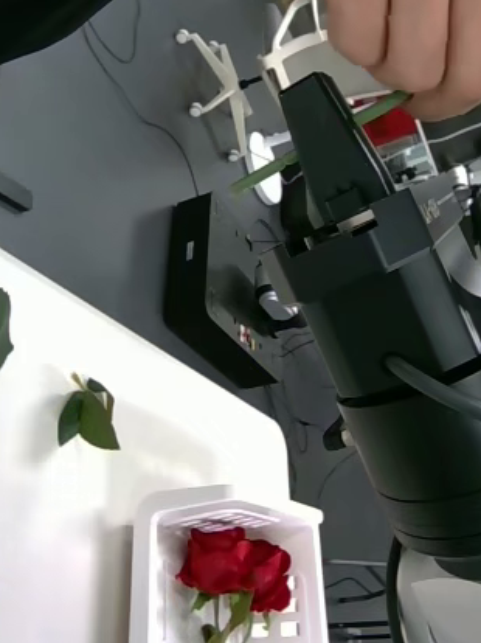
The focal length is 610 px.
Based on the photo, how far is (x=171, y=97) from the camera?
111.17 inches

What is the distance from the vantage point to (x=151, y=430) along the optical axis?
2.353 feet

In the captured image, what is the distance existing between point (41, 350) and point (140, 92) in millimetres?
2236

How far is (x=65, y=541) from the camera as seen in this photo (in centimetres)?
55.8

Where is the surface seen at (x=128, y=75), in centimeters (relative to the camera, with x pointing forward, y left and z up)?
(248.8, 47.4, 103.8)

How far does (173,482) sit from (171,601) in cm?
12.7

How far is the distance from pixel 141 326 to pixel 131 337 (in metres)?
1.493

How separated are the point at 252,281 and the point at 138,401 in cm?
202.2

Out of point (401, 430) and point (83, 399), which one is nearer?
point (401, 430)

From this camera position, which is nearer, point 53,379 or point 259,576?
point 53,379

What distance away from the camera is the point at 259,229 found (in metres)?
3.487

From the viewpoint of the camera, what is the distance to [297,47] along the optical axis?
9.112 feet

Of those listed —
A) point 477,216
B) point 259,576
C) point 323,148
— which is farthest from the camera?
point 477,216

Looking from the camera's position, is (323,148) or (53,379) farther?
(53,379)

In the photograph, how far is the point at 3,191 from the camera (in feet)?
5.383

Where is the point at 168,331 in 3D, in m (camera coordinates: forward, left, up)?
(2.338, 0.272, -0.033)

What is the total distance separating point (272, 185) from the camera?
375.0 cm

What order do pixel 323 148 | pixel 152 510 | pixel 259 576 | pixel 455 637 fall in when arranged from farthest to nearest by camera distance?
pixel 259 576 → pixel 152 510 → pixel 455 637 → pixel 323 148

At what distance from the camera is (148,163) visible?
2.480 metres

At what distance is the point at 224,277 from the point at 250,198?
3.843 feet

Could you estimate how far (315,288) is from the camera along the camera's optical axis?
0.214 metres

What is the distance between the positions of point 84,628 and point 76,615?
0.053 ft

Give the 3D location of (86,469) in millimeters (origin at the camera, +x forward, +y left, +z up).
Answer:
(602, 147, -140)
